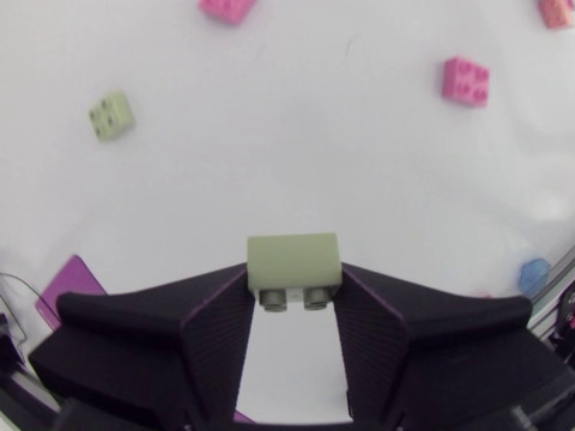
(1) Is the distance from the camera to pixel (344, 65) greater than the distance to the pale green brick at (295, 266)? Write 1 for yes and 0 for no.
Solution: 1
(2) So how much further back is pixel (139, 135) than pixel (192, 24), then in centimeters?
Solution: 3.2 centimetres.
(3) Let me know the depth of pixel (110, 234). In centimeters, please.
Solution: 22.5 centimetres.
